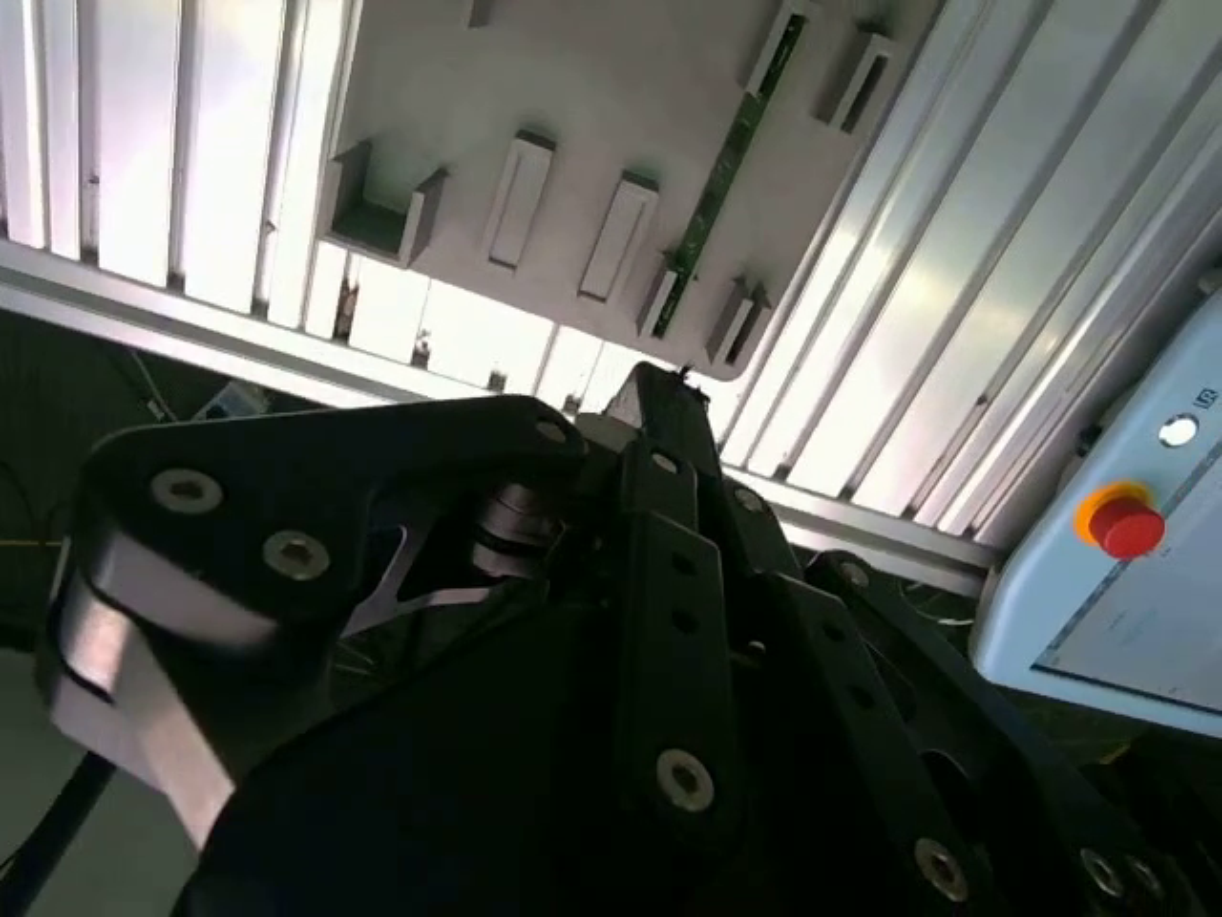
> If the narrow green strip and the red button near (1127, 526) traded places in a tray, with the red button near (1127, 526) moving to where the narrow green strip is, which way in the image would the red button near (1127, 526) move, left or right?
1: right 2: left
2
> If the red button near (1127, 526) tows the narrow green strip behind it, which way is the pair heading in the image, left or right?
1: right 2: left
1
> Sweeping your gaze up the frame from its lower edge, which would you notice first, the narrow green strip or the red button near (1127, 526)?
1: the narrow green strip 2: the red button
2
